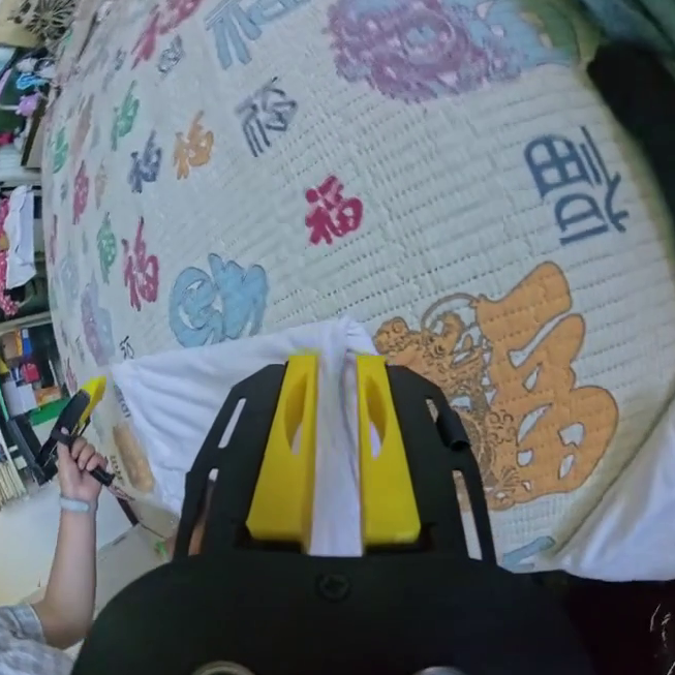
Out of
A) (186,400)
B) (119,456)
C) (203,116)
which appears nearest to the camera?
(203,116)

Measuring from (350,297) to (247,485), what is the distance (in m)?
0.154

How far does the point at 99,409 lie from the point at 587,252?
85.6 centimetres

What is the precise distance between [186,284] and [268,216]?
12.7 cm

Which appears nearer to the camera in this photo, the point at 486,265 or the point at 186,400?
the point at 486,265

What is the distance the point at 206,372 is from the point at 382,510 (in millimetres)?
273

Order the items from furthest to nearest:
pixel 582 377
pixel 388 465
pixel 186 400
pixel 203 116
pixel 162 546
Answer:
pixel 162 546 → pixel 186 400 → pixel 203 116 → pixel 582 377 → pixel 388 465

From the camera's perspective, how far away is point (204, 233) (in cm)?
25.6

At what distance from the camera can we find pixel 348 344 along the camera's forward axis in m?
0.203

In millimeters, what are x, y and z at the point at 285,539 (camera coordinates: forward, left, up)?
(55, 12, -45)

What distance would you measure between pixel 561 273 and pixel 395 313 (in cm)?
10.8

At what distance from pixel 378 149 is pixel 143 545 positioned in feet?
10.079

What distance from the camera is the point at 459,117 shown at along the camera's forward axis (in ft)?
0.476

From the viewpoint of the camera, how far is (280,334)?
0.234 m

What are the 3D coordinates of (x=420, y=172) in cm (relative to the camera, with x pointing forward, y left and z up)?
(16.4, -5.1, 10.4)

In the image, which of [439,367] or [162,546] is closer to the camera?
[439,367]

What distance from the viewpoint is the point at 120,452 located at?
1.754 ft

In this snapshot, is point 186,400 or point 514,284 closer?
point 514,284

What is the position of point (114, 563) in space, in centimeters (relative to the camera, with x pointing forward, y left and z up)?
(156.8, 195.7, -188.8)

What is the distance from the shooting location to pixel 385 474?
6.8 cm

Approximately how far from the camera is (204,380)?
293 millimetres

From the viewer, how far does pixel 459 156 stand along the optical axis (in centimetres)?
15.1

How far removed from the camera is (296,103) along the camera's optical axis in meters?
0.187
